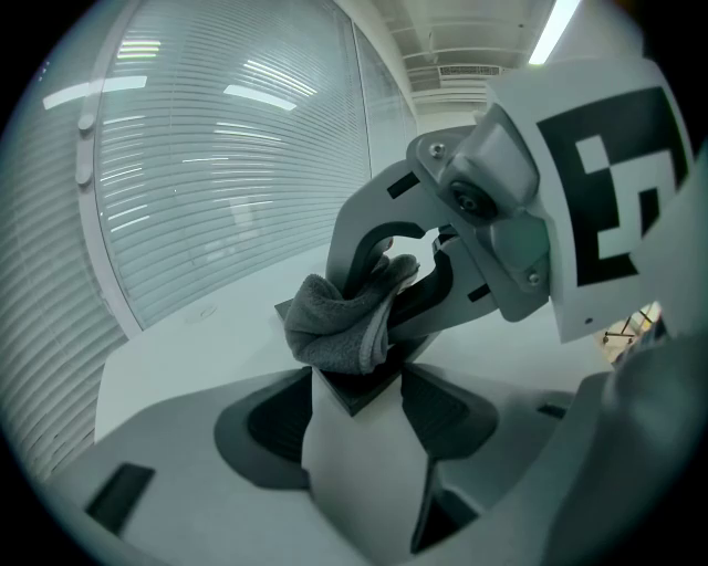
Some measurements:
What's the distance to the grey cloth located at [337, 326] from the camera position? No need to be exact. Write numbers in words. Twelve centimetres
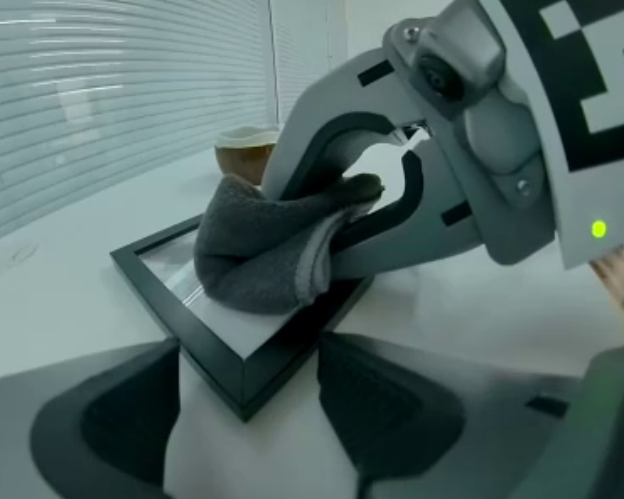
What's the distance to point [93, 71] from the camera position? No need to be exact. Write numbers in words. Twenty-three centimetres
